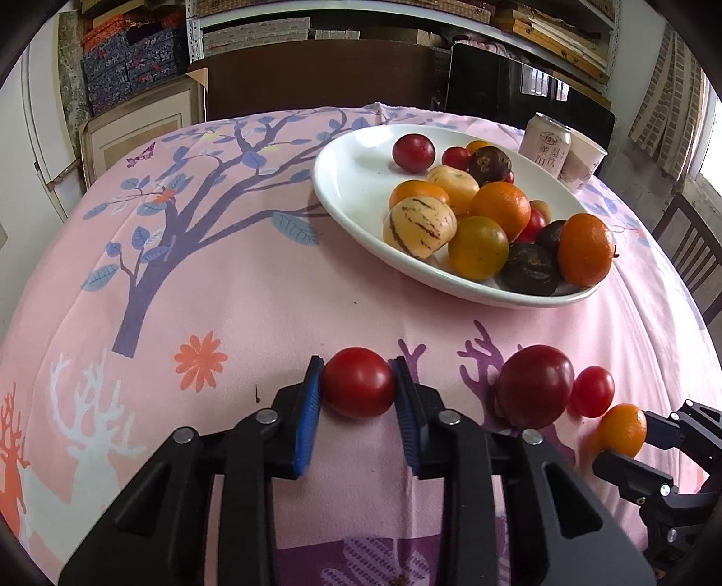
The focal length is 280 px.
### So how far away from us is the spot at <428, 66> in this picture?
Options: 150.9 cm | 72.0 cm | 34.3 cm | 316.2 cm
72.0 cm

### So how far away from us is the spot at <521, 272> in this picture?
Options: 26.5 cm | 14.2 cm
14.2 cm

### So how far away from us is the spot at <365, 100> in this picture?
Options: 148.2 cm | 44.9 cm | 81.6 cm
81.6 cm

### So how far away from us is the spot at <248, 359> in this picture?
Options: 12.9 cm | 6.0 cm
12.9 cm

